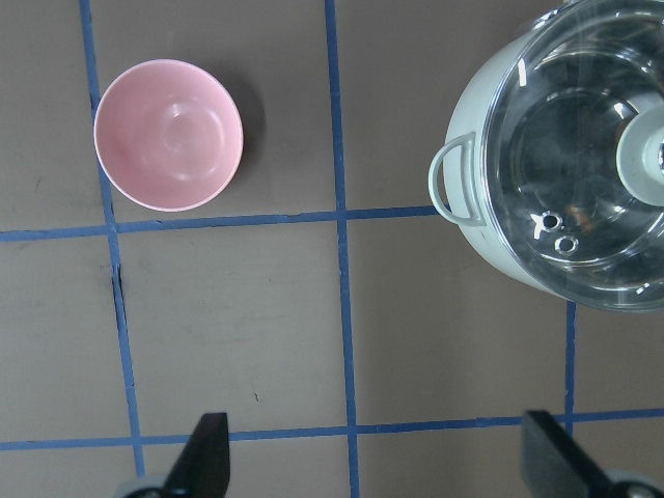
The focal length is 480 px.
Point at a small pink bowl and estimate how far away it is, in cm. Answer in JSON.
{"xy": [167, 119], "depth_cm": 47.1}
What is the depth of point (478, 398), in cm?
52.3
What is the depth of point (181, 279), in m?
0.506
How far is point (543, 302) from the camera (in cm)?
50.8
